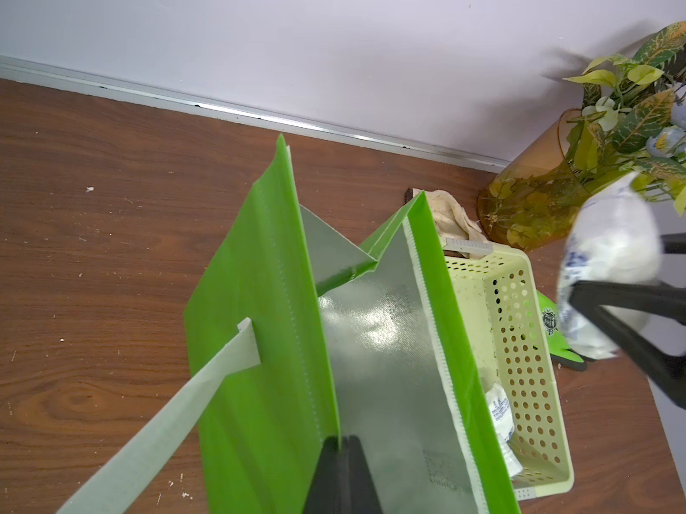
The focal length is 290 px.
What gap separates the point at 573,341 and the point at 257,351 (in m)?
0.21

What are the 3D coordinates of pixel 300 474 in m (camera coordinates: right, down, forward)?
(-0.018, 0.086, 0.115)

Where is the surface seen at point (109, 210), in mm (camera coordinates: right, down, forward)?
(-296, -54, 360)

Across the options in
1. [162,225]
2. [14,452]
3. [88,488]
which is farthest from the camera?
[162,225]

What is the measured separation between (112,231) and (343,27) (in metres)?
0.38

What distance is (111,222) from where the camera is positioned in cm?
35.5

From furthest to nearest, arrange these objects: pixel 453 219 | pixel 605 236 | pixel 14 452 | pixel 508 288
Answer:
pixel 453 219 → pixel 508 288 → pixel 14 452 → pixel 605 236

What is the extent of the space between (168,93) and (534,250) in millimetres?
657

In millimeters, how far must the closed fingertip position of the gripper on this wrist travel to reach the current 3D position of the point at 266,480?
84

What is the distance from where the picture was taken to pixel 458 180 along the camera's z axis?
585 mm

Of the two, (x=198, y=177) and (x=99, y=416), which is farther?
(x=198, y=177)

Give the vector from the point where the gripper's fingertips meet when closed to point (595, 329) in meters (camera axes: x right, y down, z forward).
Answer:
(0.169, -0.012, 0.102)

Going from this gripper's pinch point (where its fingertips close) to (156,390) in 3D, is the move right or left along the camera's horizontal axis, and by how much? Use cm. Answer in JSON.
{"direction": "left", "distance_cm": 20.6}

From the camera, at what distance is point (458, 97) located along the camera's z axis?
50.1 cm

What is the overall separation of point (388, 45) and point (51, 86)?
464 mm

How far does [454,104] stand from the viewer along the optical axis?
0.51m

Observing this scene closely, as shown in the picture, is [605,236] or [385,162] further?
[385,162]

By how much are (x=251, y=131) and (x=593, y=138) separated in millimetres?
491

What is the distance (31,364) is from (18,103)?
318 mm

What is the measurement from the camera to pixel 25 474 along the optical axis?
0.823 feet

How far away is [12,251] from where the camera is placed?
312 mm

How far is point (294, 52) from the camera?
420mm

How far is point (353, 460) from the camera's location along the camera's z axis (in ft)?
0.25

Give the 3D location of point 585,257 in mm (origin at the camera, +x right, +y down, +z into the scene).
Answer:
(157, 1, 193)

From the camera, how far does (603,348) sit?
0.19 m

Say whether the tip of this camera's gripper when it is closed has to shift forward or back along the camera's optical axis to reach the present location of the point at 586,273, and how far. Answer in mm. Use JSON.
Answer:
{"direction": "forward", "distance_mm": 101}

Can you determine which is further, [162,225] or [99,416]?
[162,225]
